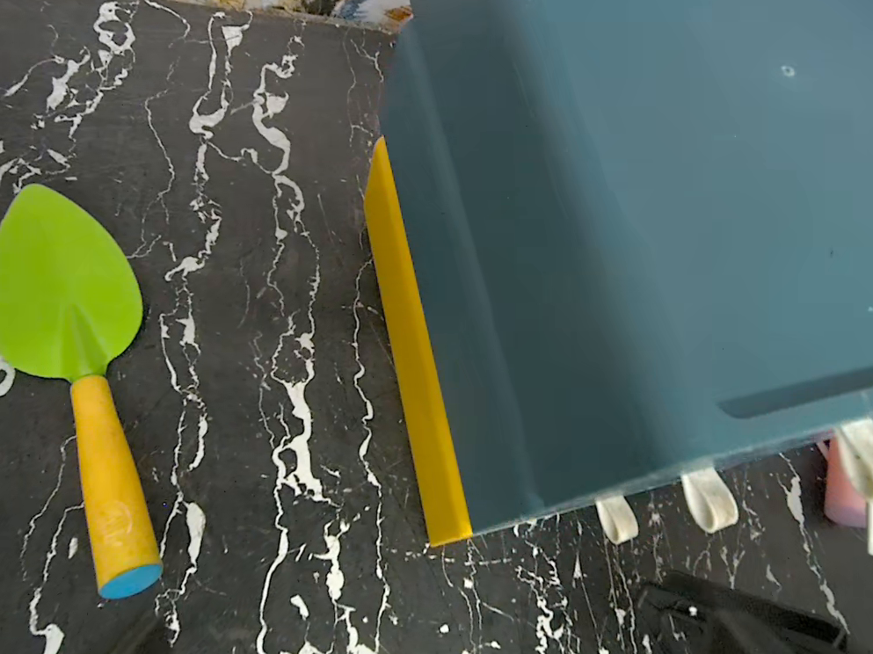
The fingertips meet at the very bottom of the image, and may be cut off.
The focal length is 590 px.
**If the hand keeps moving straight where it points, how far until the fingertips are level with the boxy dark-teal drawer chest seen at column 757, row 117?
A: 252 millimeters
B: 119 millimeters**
B

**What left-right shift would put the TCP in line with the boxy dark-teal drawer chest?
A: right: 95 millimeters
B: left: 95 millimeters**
A

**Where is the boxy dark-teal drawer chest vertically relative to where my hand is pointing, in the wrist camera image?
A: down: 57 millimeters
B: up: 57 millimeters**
B

